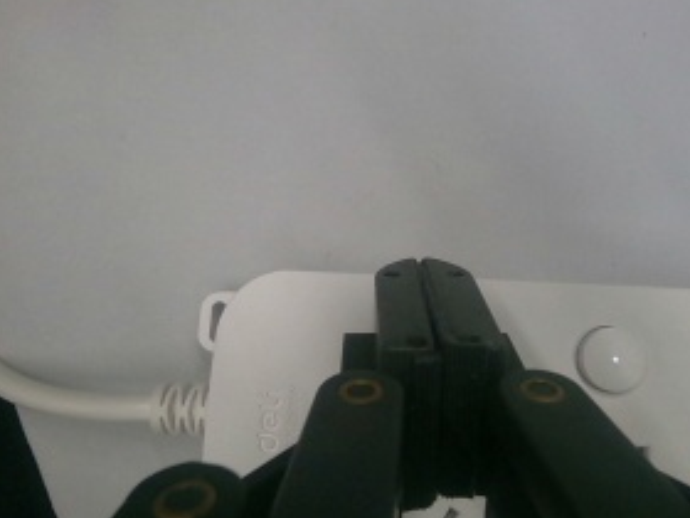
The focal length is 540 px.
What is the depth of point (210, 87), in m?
0.165
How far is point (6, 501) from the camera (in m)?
0.180
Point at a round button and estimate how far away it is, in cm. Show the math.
Position in the image: (609, 353)
Opposite edges: (577, 360), (644, 360)
Apparent size = 644 - 577 = 67 px
Real size ~ 1.4 cm
Depth = focal length * real size / apparent size = 540 * 1.4 / 67 = 11.3 cm
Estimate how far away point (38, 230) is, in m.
0.157
